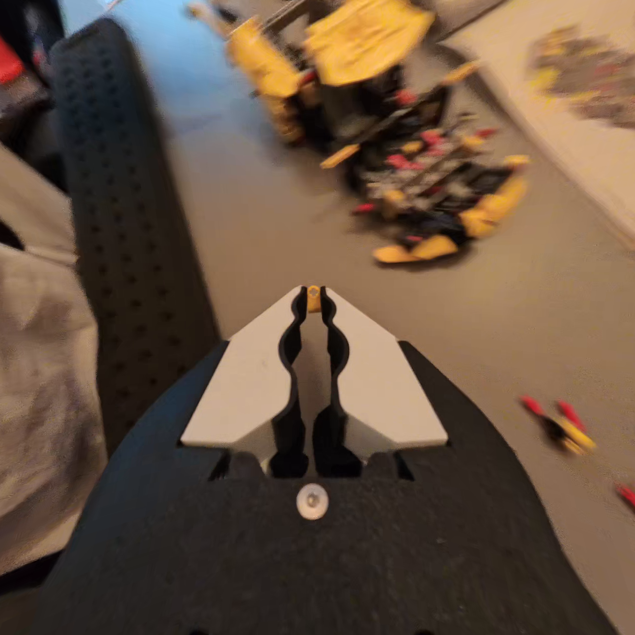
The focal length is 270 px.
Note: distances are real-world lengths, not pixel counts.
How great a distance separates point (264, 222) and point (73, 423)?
7.95 inches

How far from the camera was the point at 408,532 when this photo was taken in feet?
0.149

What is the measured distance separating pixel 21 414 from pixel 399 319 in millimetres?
236

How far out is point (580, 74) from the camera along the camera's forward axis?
0.198m

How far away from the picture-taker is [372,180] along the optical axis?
0.618ft

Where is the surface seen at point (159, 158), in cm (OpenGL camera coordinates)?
(-14.9, 15.1, -25.2)

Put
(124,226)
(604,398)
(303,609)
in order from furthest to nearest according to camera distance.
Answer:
(124,226)
(604,398)
(303,609)

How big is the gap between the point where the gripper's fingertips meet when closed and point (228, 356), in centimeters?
7.5

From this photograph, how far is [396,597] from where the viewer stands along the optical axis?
0.128 ft

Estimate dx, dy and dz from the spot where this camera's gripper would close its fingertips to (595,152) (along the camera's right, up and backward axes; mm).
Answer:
(197, 102, -36)

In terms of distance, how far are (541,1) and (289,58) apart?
0.203m

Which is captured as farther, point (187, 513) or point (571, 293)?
point (571, 293)

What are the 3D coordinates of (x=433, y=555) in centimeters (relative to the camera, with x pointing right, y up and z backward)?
(1.9, -3.8, -4.3)

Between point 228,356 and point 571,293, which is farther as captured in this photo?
point 571,293

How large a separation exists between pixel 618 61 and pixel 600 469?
284 millimetres

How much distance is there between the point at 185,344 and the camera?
0.197 metres

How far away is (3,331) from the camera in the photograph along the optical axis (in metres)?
0.152

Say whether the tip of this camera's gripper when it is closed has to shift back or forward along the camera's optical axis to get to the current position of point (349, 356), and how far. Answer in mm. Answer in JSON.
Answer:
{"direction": "back", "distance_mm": 64}

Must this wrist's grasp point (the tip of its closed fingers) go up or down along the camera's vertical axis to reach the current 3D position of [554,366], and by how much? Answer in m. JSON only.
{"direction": "down", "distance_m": 0.046}

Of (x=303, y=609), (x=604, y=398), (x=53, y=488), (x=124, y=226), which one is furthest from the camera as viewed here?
(x=124, y=226)

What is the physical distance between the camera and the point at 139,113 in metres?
0.261

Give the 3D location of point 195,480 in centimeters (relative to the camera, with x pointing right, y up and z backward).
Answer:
(-2.6, -3.4, -5.6)

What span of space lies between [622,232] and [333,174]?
0.205m

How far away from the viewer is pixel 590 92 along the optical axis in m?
0.196

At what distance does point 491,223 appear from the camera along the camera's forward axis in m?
0.166
